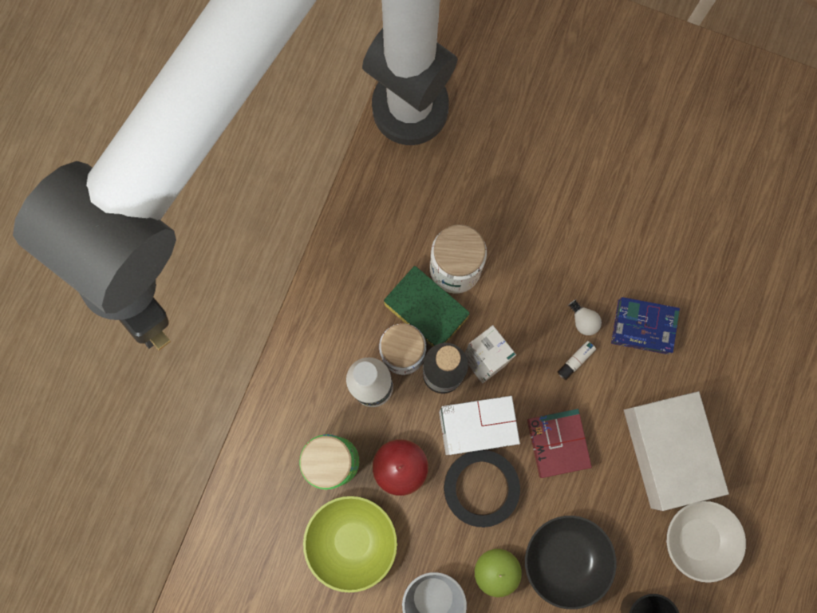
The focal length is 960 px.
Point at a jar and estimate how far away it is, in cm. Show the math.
Position in the image: (457, 259)
Edges: (432, 250), (483, 267)
Apparent size = √((483 - 432)² + (267 - 250)²) = 54 px
Real size ≈ 7.3 cm
Distance from the camera = focal length × real size / apparent size = 960 × 7.3 / 54 = 129.8 cm
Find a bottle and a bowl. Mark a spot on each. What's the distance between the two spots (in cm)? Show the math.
Bottle: at (369, 381), depth ≈ 119.9 cm
Bowl: at (706, 541), depth ≈ 138.8 cm
Offset in the image plane ≈ 53.8 cm
Depth offset = 138.8 - 119.9 = 18.9 cm
Total distance = √(offset in the image plane² + depth offset²) = √(53.8² + 18.9²) = 57.0 cm
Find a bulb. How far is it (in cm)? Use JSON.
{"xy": [586, 319], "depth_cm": 140.6}
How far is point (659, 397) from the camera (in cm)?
142.5
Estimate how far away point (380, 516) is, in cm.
137.4
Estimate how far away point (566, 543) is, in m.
1.389
